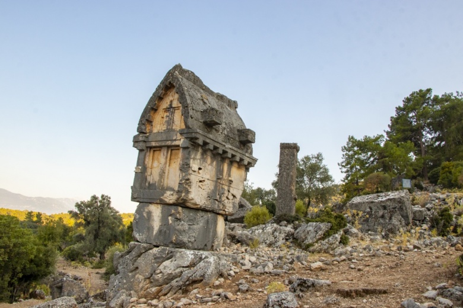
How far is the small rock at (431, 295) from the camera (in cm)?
491.0
